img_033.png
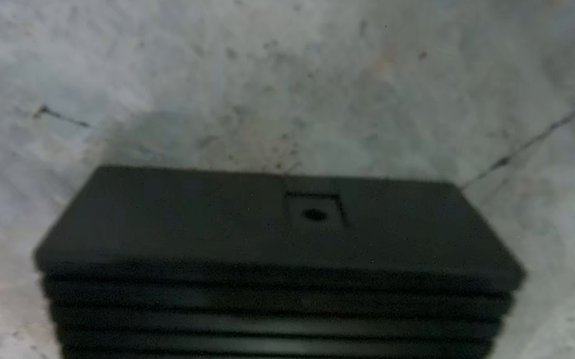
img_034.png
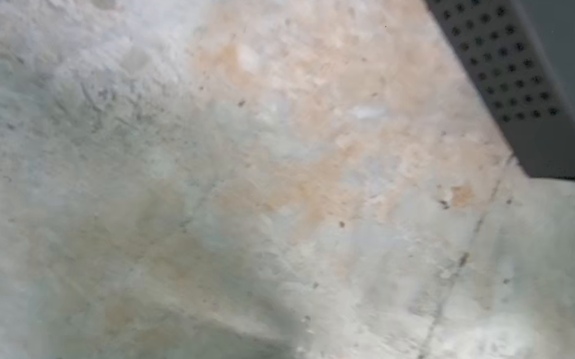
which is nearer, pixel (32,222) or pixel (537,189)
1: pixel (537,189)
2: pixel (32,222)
2: pixel (32,222)

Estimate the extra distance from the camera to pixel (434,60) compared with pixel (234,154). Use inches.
0.9 inches

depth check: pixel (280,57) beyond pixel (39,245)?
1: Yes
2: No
1: Yes

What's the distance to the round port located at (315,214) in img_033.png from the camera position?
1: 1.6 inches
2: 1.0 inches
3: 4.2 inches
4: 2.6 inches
4: 2.6 inches

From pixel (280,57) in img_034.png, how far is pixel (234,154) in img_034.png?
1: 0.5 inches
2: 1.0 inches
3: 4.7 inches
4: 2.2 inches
2: 1.0 inches

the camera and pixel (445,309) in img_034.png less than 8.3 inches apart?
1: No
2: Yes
2: Yes

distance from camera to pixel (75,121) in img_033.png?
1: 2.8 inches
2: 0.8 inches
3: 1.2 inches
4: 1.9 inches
1: 2.8 inches

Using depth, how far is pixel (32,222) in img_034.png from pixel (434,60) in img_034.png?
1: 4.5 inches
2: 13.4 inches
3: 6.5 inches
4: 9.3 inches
1: 4.5 inches

